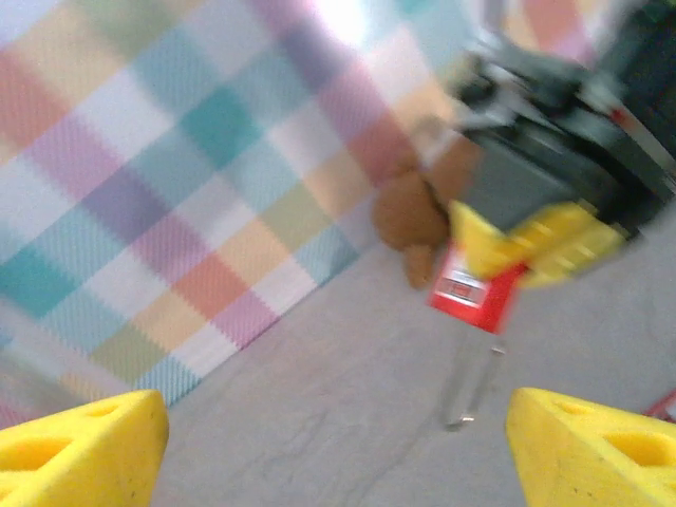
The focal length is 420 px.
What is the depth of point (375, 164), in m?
0.666
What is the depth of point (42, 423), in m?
0.074
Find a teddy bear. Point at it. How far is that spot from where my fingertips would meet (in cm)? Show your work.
Where the fingertips would meet: at (335, 411), depth ≈ 9.3 cm
Teddy bear: at (409, 213), depth ≈ 56.6 cm
Forward = object depth - fingertip depth = 56.6 - 9.3 = 47.3 cm
Right of the fingertips ≈ 10.4 cm
Down from the fingertips ≈ -9.1 cm
Total distance = √(forward² + right² + down²) = √(47.3² + 10.4² + (-9.1)²) = 49.3 cm
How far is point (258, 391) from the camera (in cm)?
60.7
